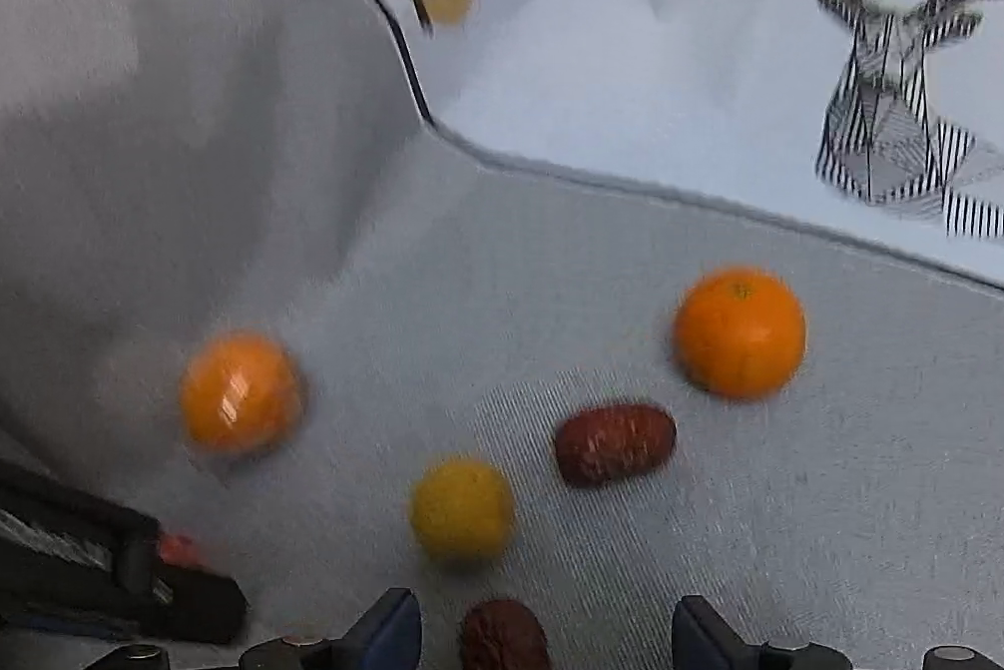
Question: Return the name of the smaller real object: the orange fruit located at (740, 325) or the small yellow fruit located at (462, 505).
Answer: small yellow fruit

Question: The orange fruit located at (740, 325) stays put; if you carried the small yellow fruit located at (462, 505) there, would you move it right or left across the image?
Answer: right

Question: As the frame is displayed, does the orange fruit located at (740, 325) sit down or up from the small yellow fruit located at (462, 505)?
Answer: up

